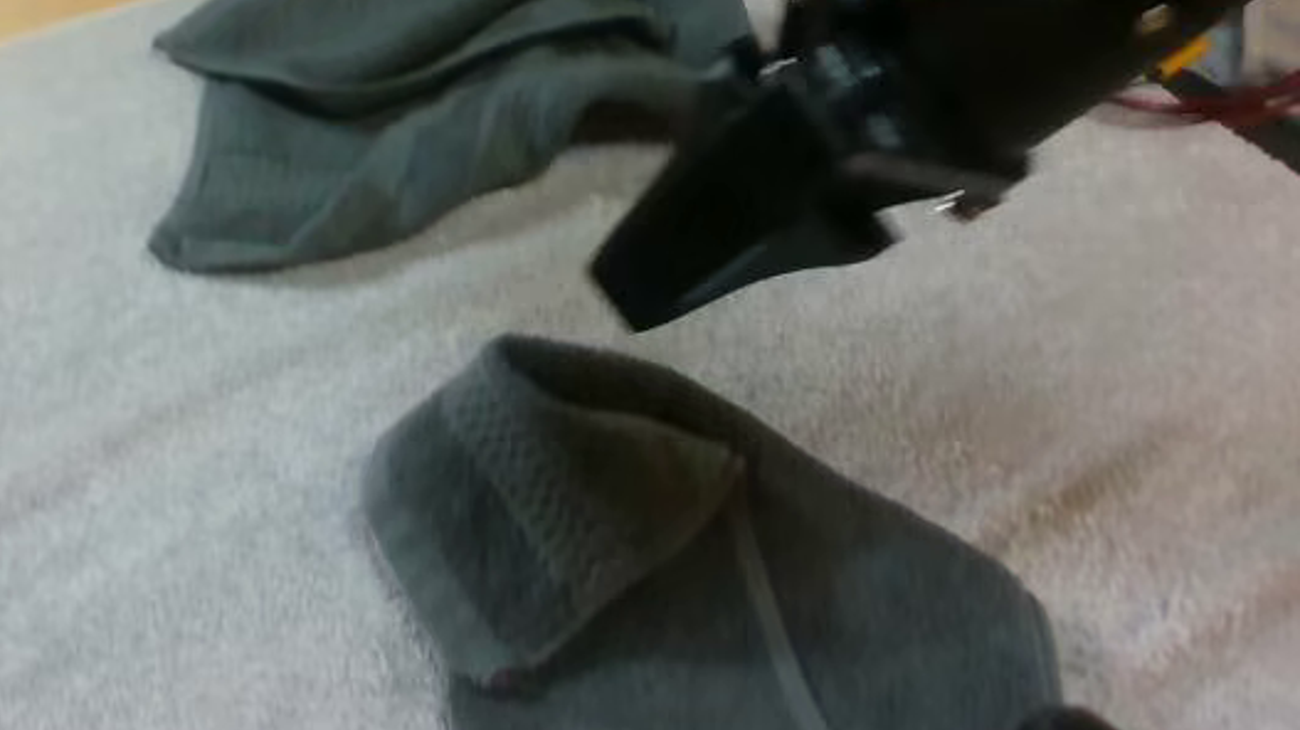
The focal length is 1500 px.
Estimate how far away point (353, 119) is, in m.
0.57
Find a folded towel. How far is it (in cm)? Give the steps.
Location: (687, 605)
Opposite edges: (403, 585), (1022, 585)
Size in pixels = 1022 - 403 = 619 px
Real size: about 18.7 cm
Depth = focal length * real size / size in pixels = 1500 * 18.7 / 619 = 45.3 cm
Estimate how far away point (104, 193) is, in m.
0.53
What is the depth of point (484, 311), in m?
0.52
